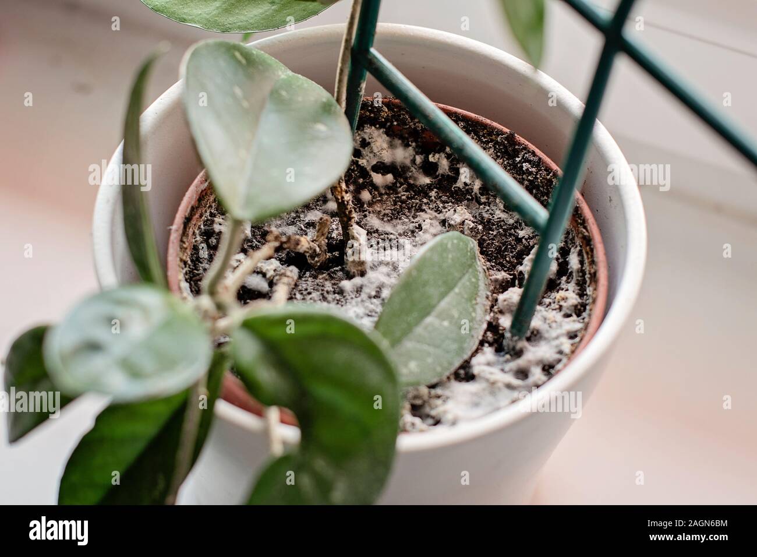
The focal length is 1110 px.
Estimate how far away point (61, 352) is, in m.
0.207
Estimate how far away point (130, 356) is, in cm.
21.0
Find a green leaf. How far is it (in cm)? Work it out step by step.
Location: (135, 186)
Edge pixels: (141, 279), (144, 63)
Span in pixels = sqrt((144 - 141)**2 + (279 - 63)**2) = 216 px
True span ~ 4.7 cm
Depth = focal length * true span / span in pixels = 1110 * 4.7 / 216 = 24.2 cm
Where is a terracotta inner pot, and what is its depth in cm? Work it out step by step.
Location: (590, 255)
Edge pixels: (169, 286), (602, 243)
Span in pixels = sqrt((602 - 169)**2 + (286 - 243)**2) = 435 px
True span ~ 11.7 cm
Depth = focal length * true span / span in pixels = 1110 * 11.7 / 435 = 29.9 cm
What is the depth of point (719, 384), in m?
0.407
